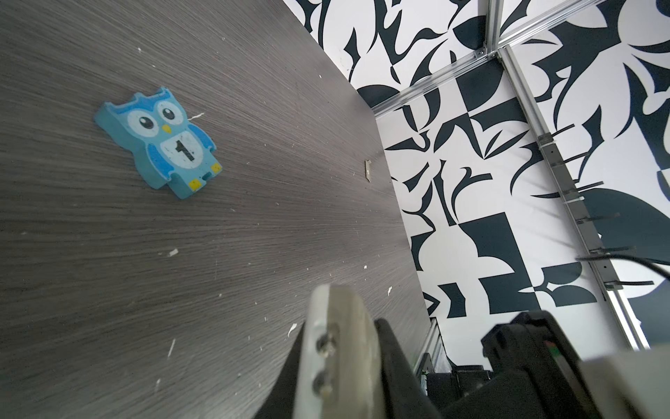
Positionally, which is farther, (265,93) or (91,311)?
(265,93)

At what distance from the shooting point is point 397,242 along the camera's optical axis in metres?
0.664

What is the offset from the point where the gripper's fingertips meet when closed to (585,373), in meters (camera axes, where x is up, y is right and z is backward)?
(-0.020, 0.106, -0.008)

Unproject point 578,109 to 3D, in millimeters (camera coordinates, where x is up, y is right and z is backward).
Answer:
(234, 655, -653)

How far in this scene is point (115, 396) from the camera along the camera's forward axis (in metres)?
0.125

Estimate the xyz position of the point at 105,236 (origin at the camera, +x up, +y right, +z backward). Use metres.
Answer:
(-0.020, -0.142, -0.139)

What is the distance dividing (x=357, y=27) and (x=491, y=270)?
744 mm

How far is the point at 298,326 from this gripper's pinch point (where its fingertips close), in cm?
17.9

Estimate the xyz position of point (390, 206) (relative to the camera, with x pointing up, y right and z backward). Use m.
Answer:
(-0.019, 0.143, -0.709)

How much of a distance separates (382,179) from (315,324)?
68.0 centimetres

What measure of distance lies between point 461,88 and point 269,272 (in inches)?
33.56

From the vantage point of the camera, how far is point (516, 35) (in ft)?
2.344

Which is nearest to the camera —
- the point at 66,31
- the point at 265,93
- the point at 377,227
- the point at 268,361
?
the point at 66,31

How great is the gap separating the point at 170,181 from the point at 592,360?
26.2cm

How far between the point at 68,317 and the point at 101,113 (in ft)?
0.361

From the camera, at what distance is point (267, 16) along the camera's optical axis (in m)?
0.387

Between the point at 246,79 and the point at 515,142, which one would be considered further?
the point at 515,142

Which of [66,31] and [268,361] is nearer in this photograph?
[66,31]

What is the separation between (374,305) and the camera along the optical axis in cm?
42.1

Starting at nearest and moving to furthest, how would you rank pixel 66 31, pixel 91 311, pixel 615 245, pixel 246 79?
pixel 91 311 < pixel 66 31 < pixel 246 79 < pixel 615 245

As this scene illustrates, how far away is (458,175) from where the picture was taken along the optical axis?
2.558 ft

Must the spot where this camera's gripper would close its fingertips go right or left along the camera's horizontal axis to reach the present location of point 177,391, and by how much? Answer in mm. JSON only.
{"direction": "left", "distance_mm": 104}

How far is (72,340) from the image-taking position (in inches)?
4.64

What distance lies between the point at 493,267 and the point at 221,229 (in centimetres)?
77.0

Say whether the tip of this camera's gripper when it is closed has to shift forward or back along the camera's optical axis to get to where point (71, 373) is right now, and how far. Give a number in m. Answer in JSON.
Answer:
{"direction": "forward", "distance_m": 0.021}

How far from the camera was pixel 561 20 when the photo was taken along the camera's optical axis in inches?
27.06

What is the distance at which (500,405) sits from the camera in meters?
0.102
